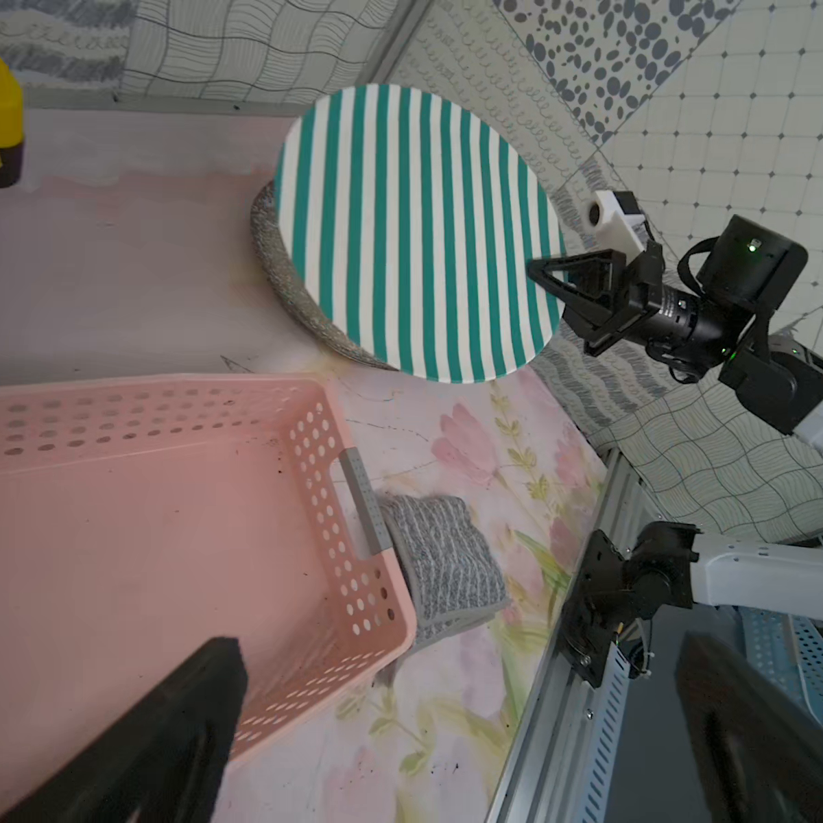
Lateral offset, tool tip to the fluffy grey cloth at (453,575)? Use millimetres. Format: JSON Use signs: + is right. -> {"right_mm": -7}
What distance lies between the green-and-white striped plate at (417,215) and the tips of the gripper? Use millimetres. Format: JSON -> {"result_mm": 340}
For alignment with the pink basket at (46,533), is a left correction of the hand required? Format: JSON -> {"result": true}
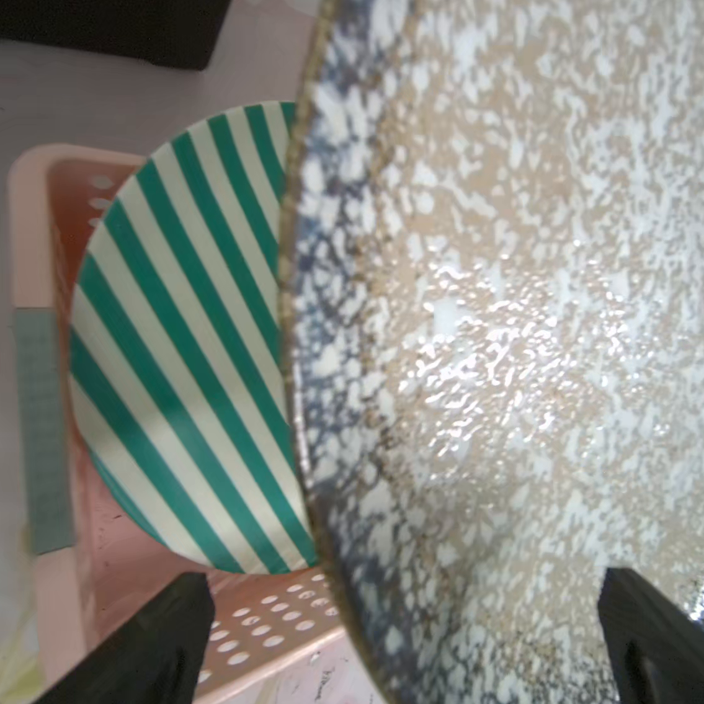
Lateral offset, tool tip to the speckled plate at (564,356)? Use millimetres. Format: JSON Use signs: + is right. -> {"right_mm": 43}
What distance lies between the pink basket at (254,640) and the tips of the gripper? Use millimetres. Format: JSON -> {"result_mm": 128}
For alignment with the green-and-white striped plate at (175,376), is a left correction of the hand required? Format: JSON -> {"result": true}
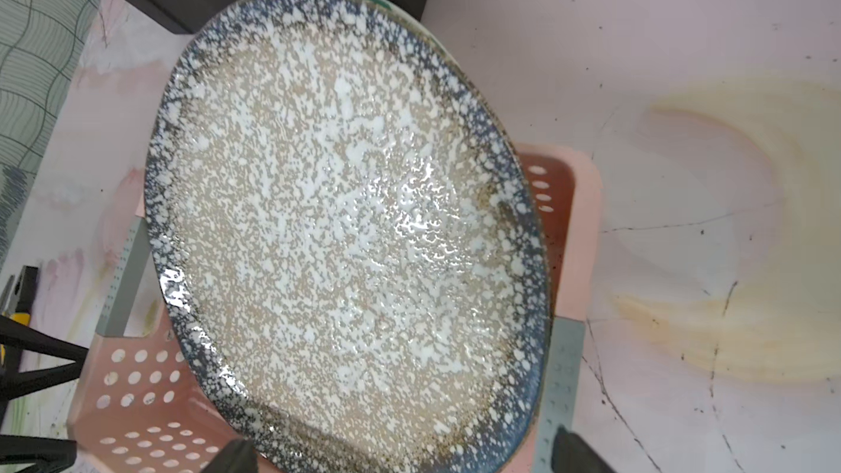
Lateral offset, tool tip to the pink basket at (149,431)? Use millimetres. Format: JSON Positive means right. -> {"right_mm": -175}
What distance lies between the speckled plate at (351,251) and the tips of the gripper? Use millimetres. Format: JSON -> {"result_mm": 129}
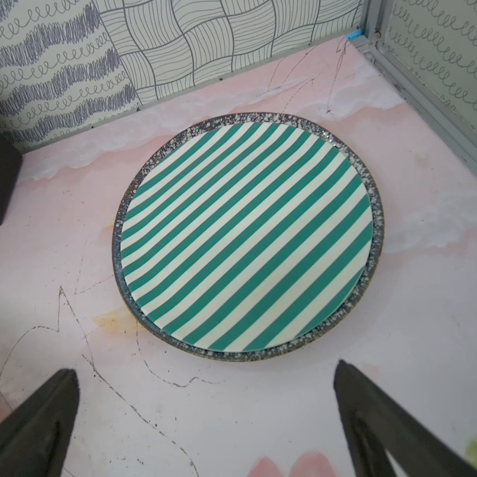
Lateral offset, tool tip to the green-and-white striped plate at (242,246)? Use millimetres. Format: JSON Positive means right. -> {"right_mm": 38}
